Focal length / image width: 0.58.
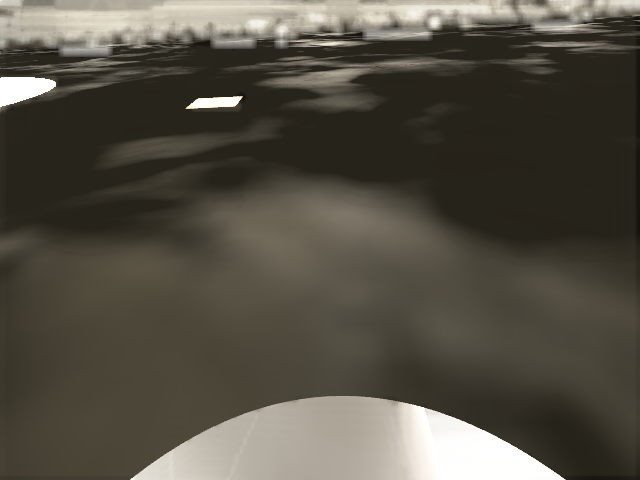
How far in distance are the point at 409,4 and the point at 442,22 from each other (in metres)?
0.032

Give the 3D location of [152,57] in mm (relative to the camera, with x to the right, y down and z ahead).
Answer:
(-81, -88, 183)

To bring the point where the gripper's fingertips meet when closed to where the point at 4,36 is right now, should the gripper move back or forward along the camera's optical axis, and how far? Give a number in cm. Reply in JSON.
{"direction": "forward", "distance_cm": 15.3}

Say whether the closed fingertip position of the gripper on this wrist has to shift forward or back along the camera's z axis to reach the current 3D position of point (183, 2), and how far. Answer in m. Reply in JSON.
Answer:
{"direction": "forward", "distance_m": 0.144}

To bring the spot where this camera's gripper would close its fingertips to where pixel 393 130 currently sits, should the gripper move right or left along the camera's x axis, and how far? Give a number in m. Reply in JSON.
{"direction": "right", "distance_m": 0.017}

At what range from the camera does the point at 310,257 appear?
29 mm

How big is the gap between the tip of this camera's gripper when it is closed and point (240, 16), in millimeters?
236

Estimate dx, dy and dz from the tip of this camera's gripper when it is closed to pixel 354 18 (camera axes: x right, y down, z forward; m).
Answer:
(0.035, -0.171, 0.152)

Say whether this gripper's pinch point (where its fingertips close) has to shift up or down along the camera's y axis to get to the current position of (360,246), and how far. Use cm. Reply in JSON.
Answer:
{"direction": "down", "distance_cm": 1.7}

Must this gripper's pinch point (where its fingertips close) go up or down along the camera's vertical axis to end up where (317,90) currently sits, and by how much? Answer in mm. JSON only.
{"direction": "up", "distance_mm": 19}

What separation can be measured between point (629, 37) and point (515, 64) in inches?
3.87

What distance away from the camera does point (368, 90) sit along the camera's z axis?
8.6 cm

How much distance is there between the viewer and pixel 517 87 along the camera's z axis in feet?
0.266

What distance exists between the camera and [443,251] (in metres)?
0.029

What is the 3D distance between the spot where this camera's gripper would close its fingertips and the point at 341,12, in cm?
23.2

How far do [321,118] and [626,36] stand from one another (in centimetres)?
18.1

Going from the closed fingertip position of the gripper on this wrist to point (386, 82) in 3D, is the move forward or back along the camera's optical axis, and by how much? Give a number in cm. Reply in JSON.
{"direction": "back", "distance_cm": 7.4}

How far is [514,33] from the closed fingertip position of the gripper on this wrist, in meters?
0.155

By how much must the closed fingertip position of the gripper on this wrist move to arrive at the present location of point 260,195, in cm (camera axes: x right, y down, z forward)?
(0.0, 1.2, -12.9)

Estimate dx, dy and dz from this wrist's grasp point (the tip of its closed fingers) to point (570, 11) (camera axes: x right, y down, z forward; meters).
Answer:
(0.218, -0.177, 0.152)
